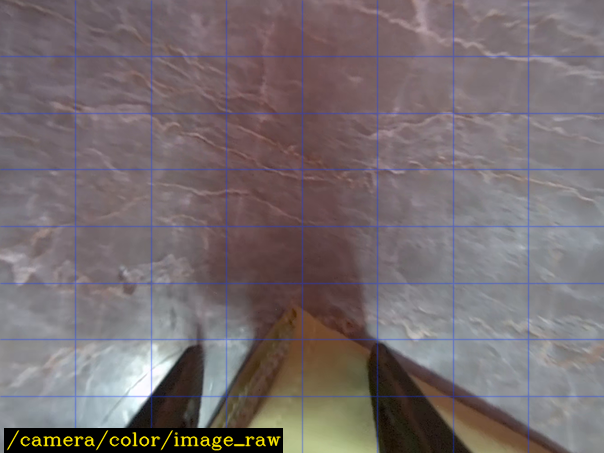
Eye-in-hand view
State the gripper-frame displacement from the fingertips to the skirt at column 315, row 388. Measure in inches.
0.4 right / 0.4 down / 0.1 back
